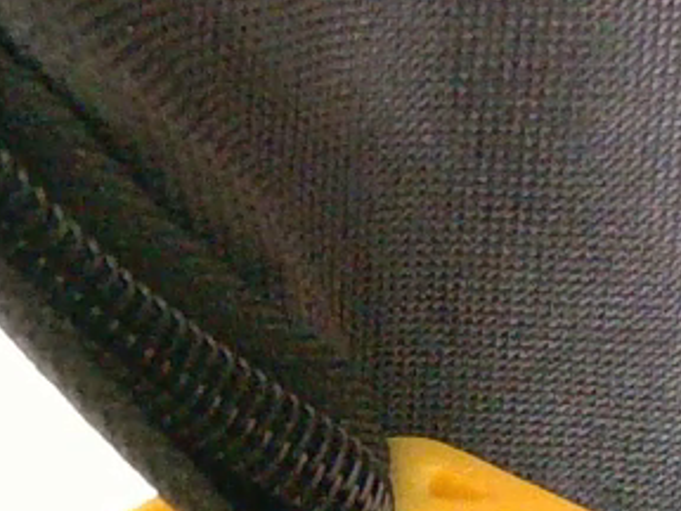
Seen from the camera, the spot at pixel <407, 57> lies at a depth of 105 mm.
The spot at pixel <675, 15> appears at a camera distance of 111 mm.
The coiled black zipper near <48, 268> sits 66 mm from the camera.
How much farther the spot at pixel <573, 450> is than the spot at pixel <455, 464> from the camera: 35 mm.
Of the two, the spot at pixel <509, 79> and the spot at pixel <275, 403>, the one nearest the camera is the spot at pixel <275, 403>.
